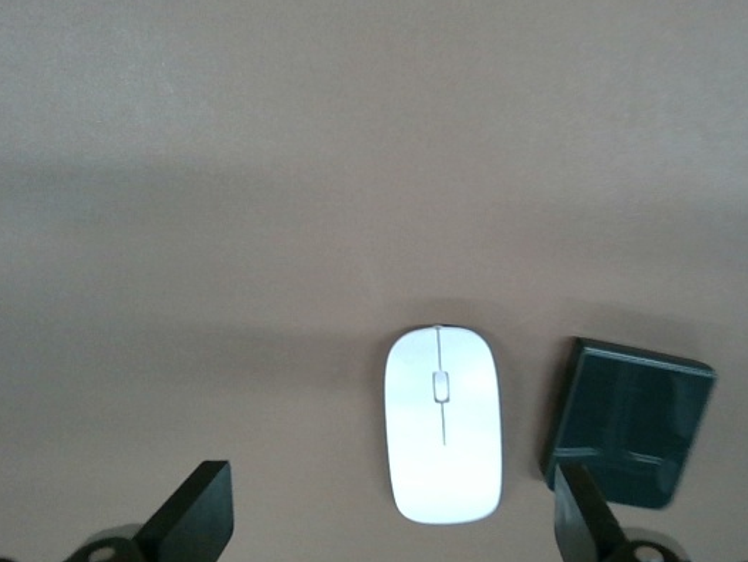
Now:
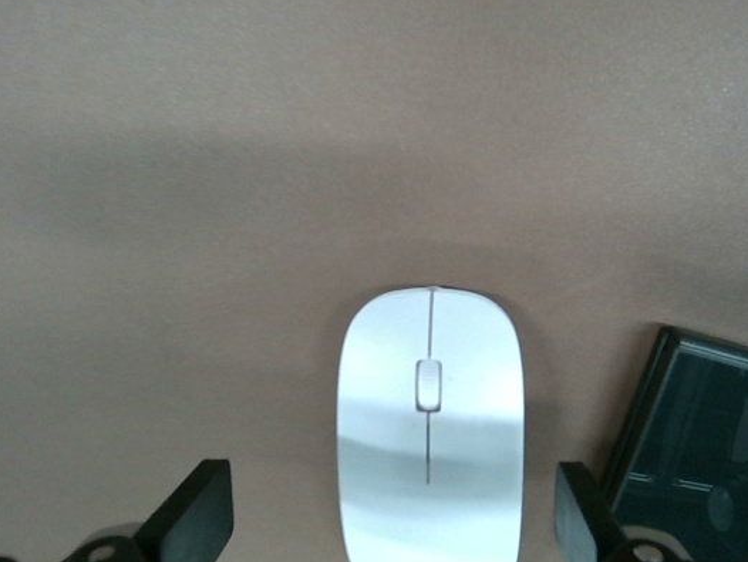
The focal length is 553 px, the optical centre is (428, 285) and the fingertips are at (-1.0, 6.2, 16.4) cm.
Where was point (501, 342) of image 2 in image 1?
[483, 357]
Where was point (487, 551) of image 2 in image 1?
[482, 486]
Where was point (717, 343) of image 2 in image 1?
[606, 346]
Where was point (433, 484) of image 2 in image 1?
[447, 446]
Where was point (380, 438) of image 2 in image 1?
[414, 421]
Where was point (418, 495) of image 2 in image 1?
[439, 455]
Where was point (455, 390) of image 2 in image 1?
[457, 388]
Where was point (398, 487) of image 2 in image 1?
[427, 450]
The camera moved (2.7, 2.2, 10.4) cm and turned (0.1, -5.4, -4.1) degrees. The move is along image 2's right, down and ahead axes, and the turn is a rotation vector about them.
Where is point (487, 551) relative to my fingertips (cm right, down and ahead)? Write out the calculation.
In image 1: (482, 486)
Lens distortion: small
Without the rotation = (482, 486) rotated by (-0.1, 5.4, 4.1) degrees = (520, 495)
Parallax in y = 495 − 551 = -56 px
Pixels from centre = 495 − 285 = 210 px
Depth = (focal length × move down − pixels from centre × move ahead) / parallax = (553 × 2.2 − 210 × 10.4) / (-56) = (1216.6 − 2184) / (-56) = -967.4 / (-56) = 17.3 cm
Right of the camera = (x − centre x) × depth / focal length = (487 − 428) × 17.3 / 553 = 1.8 cm
Down from the camera = (y − centre y) × depth / focal length = (551 − 285) × 17.3 / 553 = 8.3 cm
Offset = (right, down, depth) − fingertips = (1.8, 8.3, 17.3) − (-1.0, 6.2, 16.4) = (2.8, 2.1, 0.9) cm
If I closed now, would that point be between the fingertips? no
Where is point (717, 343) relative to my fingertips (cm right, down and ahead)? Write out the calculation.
In image 1: (606, 346)
Lens distortion: small
Without the rotation = (606, 346) rotated by (-0.1, 5.4, 4.1) degrees = (660, 364)
Parallax in x = 660 − 717 = -57 px
Pixels from centre = 660 − 428 = 232 px
Depth = (focal length × move right − pixels from centre × move ahead) / parallax = (553 × 2.7 − 232 × 10.4) / (-57) = (1493.1 − 2412.8) / (-57) = -919.7 / (-57) = 16.1 cm
Right of the camera = (x − centre x) × depth / focal length = (717 − 428) × 16.1 / 553 = 8.4 cm
Down from the camera = (y − centre y) × depth / focal length = (343 − 285) × 16.1 / 553 = 1.7 cm
Offset = (right, down, depth) − fingertips = (8.4, 1.7, 16.1) − (-1.0, 6.2, 16.4) = (9.4, -4.5, -0.3) cm
If I closed now, would that point be between the fingertips? no
